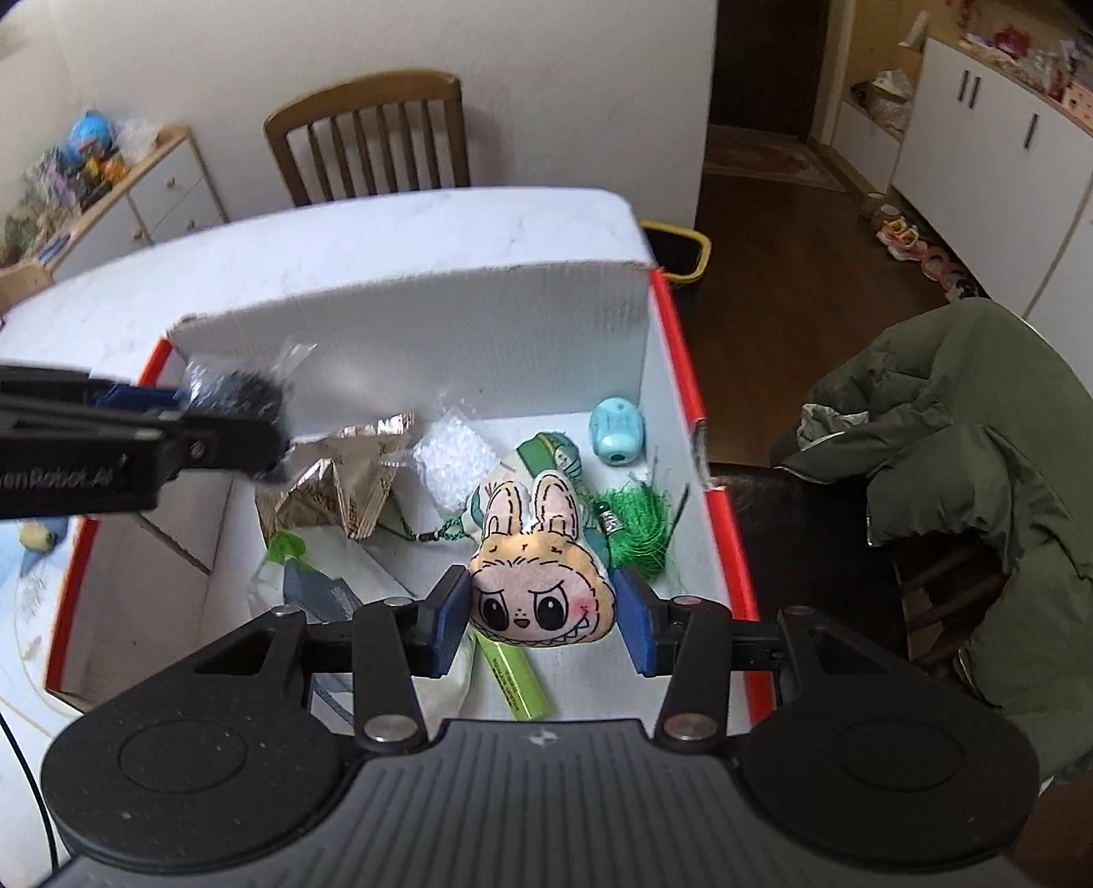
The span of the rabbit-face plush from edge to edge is 3.5 centimetres.
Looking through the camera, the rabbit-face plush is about 13.3 centimetres away.
